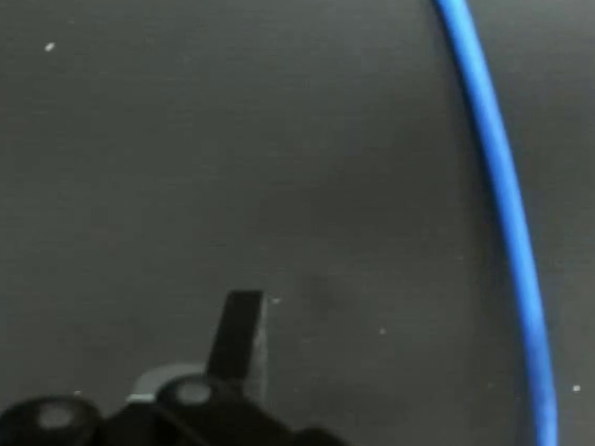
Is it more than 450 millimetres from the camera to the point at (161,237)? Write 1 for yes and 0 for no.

0

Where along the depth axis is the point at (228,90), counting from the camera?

192 millimetres

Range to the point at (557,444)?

207 millimetres

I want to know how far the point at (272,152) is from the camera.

195 millimetres

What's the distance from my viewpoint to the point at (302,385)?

213 millimetres

